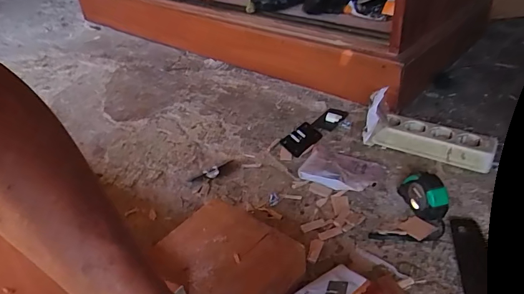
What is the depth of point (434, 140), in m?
0.679
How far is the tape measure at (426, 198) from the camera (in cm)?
59.9
